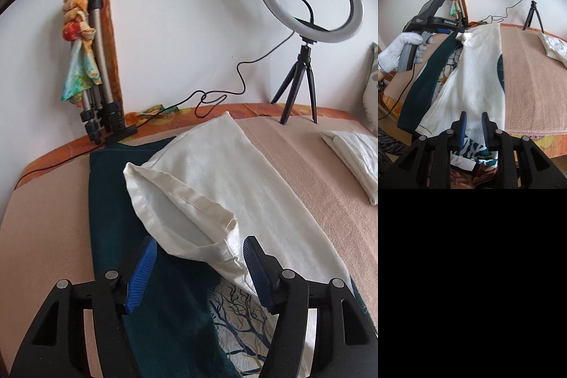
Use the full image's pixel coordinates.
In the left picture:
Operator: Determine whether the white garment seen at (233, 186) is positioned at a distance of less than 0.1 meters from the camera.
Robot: No.
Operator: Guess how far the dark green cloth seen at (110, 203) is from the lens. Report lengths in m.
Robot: The camera is 0.211 meters from the dark green cloth seen at (110, 203).
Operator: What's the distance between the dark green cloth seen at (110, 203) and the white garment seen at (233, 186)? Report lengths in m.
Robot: About 0.156 meters apart.
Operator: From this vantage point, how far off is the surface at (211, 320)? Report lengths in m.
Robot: Estimated at 0.121 meters.
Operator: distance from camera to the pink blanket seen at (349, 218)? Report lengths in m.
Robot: Roughly 0.176 meters from the viewpoint.
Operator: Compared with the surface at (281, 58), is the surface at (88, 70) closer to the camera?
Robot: Yes.
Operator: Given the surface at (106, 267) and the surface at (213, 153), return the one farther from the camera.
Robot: I'd go with the surface at (213, 153).
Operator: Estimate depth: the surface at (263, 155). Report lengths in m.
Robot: The depth is 0.250 meters.
